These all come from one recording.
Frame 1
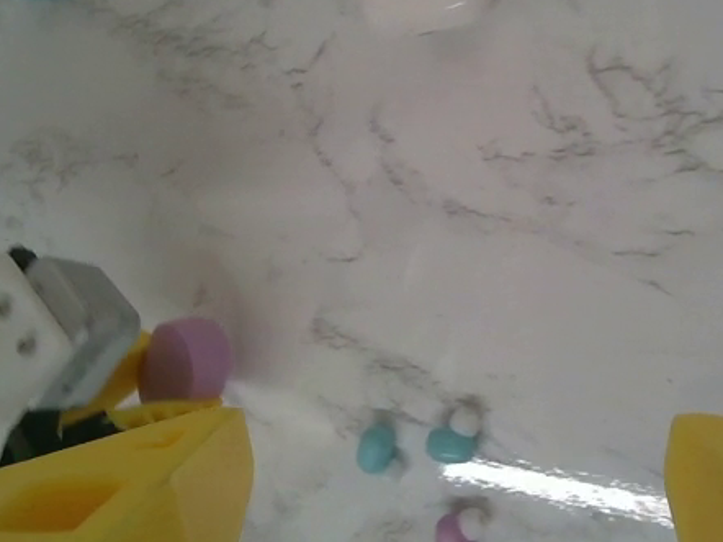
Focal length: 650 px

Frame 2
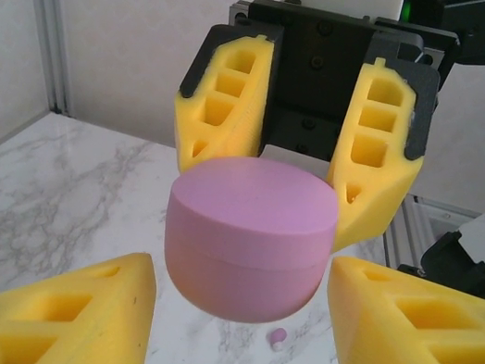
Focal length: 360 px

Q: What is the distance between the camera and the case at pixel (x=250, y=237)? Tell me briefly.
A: 71mm.
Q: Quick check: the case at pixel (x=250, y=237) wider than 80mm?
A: no
